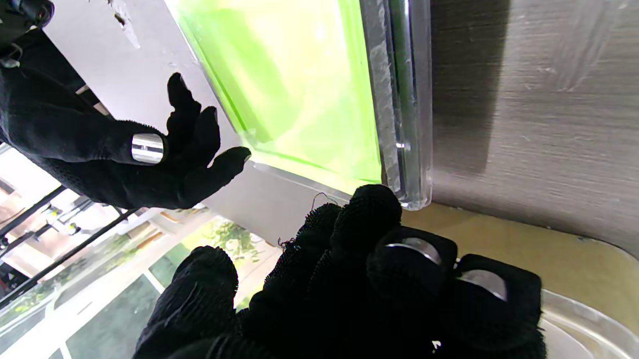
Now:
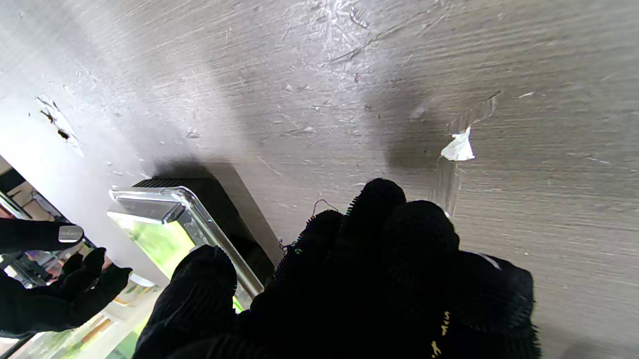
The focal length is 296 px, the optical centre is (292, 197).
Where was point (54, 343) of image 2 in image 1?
[115, 247]
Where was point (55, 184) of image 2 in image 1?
[116, 92]
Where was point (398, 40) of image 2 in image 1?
out of view
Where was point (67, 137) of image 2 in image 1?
[124, 22]
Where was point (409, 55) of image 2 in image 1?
out of view
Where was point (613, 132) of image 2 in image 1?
out of view
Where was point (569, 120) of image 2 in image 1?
out of view
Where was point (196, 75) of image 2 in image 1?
out of view
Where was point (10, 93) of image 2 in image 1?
out of view
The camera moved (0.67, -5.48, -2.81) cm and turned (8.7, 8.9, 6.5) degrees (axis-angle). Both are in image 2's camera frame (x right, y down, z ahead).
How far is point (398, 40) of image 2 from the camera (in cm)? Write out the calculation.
Match in image 1: out of view, so can't triangulate
Estimated depth ~ 11.2 cm
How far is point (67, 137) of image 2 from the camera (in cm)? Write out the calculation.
Match in image 1: (124, 22)
Lens distortion: small
Corrected for the turn = (124, 22) rotated by (-8.7, -8.9, -6.5) degrees = (55, 86)
Disparity in y = 86 - 137 = -51 px
Pixels from centre = 86 - 197 = -111 px
Depth = (focal length * move down - pixels from centre * move ahead) / disparity = (296 * (-5.48) - (-111) * (-2.81)) / (-51) = (-1622.08 - 311.91) / (-51) = -1933.99 / (-51) = 37.9 cm
